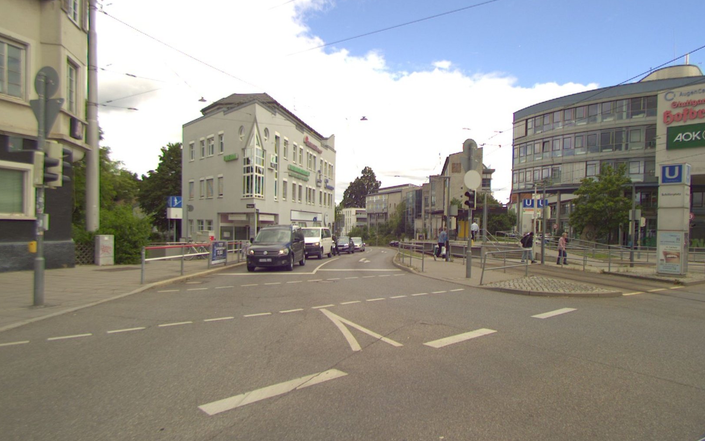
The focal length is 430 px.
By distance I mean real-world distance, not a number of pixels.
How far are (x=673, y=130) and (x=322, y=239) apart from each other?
34.5m

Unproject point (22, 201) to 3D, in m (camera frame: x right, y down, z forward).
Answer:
(-11.11, -0.63, 14.74)

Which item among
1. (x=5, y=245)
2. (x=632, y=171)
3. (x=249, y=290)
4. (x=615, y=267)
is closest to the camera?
(x=249, y=290)

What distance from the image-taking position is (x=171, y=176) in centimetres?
4648

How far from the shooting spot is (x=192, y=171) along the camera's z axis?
38.1 meters

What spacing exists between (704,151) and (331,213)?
3610cm

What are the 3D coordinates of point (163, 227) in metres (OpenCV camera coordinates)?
(-21.35, 0.80, 49.32)

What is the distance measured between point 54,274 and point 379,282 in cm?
1037

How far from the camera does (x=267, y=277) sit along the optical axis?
1372 centimetres

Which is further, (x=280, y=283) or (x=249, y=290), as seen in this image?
(x=280, y=283)

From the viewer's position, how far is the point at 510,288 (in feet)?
34.7

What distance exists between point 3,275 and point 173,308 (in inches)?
349

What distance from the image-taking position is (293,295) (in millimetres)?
9744

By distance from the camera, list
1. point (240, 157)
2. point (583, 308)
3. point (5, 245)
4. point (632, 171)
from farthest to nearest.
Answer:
point (632, 171), point (240, 157), point (5, 245), point (583, 308)

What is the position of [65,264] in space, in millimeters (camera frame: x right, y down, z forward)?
(-10417, 1555, 15848)

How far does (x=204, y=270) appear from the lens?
15.4m

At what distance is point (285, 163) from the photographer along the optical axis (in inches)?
1401

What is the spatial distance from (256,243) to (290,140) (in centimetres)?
2129

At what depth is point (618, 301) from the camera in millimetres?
9041

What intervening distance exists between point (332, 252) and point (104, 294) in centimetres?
1995

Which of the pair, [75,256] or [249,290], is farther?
[75,256]

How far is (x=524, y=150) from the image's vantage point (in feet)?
203

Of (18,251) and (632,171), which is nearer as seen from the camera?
(18,251)
